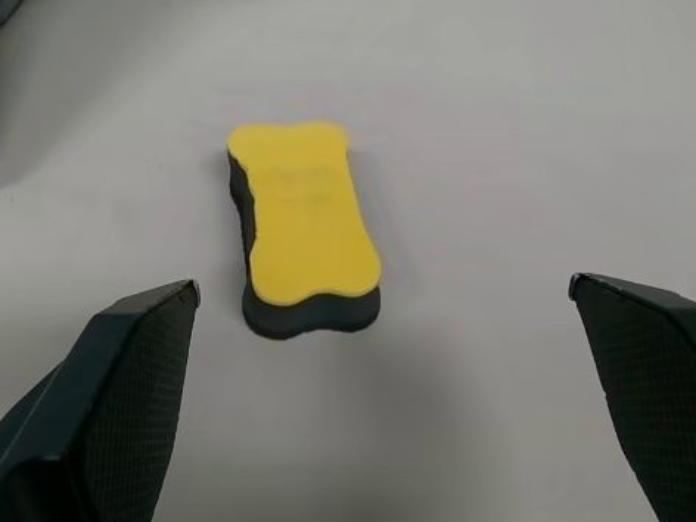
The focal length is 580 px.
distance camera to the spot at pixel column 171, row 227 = 17.4 cm
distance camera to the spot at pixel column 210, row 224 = 17.6 cm
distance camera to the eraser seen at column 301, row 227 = 15.4 cm
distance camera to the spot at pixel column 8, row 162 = 17.7 cm
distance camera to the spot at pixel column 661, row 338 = 7.9 cm
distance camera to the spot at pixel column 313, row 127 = 17.9 cm
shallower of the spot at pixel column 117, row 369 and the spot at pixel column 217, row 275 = the spot at pixel column 117, row 369
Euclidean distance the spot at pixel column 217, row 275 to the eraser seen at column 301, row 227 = 3.0 cm
